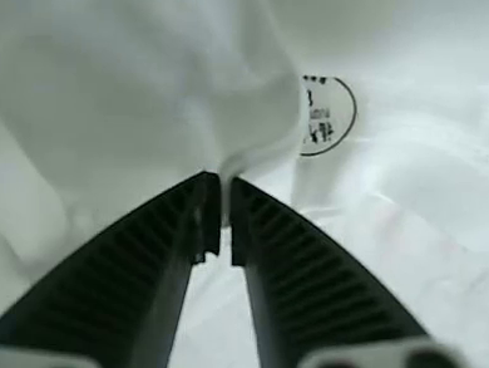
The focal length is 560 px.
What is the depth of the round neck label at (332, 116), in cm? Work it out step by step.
Actual span ≈ 1.3 cm
Opposite edges: (309, 116), (356, 116)
Span in the image = 356 − 309 = 47 px
Distance = focal length × actual span / span in the image = 560 × 1.3 / 47 = 15.5 cm
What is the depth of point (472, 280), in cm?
18.3
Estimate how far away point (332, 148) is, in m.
0.157
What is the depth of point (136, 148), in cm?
15.7
